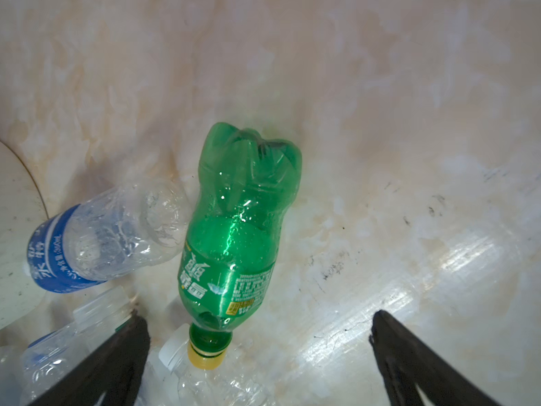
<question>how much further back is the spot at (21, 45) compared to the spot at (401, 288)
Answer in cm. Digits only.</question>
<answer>5.0</answer>
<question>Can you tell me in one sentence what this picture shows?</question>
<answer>Several plastic bottles, one green and the others clear, lie on a shiny beige marbled surface, with two dark gripper fingers at the bottom edge.</answer>
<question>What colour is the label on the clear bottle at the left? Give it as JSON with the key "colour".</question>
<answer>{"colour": "blue"}</answer>
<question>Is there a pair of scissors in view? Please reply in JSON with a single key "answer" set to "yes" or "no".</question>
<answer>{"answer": "no"}</answer>
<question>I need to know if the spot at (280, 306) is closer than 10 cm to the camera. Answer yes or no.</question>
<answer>No.</answer>
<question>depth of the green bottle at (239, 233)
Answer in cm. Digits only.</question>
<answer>13.4</answer>
